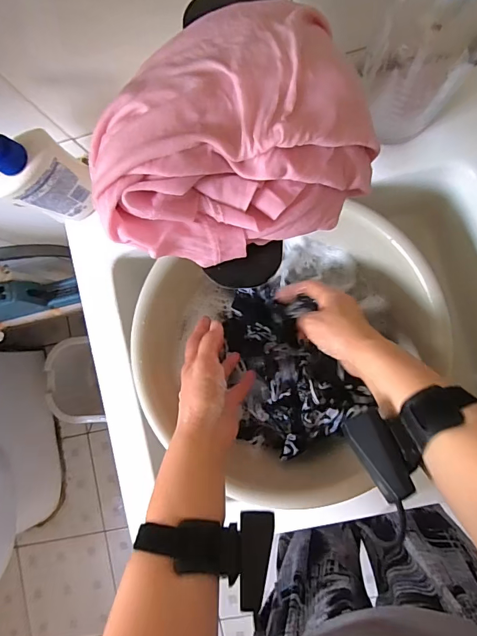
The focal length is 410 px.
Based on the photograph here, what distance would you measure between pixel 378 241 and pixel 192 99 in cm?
30.6

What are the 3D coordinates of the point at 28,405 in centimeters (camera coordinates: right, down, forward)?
(-61.9, 25.9, 122.4)

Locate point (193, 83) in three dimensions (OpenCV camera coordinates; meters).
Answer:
(-0.020, -0.105, 0.182)

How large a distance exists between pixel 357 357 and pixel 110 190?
0.862ft

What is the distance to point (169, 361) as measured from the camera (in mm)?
494

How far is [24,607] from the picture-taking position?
1.37 metres

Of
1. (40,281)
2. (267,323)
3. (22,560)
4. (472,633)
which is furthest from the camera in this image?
(22,560)

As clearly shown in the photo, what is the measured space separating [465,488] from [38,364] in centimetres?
123.1

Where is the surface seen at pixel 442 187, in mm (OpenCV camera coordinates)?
(224, -144, 440)

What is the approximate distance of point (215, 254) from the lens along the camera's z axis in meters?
0.21

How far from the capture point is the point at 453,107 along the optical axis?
16.50 inches

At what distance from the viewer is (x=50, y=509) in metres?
1.32

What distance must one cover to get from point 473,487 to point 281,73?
276mm

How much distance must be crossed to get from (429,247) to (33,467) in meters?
1.26

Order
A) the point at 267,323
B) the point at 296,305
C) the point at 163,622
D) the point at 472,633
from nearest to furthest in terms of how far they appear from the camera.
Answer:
the point at 163,622 < the point at 472,633 < the point at 296,305 < the point at 267,323

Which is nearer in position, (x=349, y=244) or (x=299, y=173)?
(x=299, y=173)

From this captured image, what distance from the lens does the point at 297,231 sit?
0.22 metres

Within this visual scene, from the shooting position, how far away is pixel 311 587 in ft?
1.83

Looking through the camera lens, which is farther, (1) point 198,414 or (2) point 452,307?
(2) point 452,307

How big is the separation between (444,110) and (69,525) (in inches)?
60.55

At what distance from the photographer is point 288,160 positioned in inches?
7.66

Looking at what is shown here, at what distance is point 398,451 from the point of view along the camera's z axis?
310 millimetres

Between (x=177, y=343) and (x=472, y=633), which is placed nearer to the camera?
(x=472, y=633)
